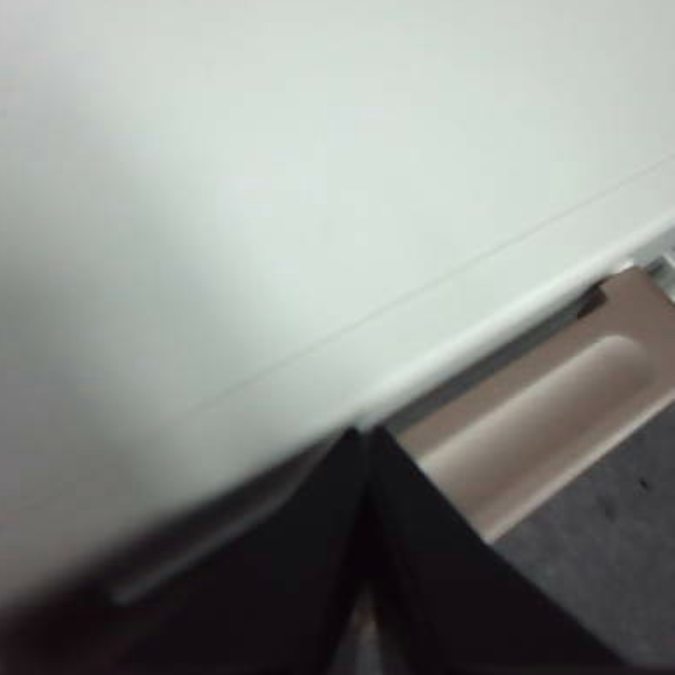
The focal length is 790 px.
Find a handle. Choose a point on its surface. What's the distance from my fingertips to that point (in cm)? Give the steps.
Where the fingertips would meet: at (374, 449), depth ≈ 12.3 cm
Handle: at (500, 449), depth ≈ 13.4 cm
Ahead = object depth − fingertip depth = 13.4 − 12.3 = 1.1 cm
Right of the fingertips ≈ 2.1 cm
Down from the fingertips ≈ 0.3 cm
Distance = √(ahead² + right² + down²) = √(1.1² + 2.1² + 0.3²) = 2.4 cm
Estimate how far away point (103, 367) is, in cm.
11.5
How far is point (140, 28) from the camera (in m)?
0.150
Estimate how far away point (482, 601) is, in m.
0.074
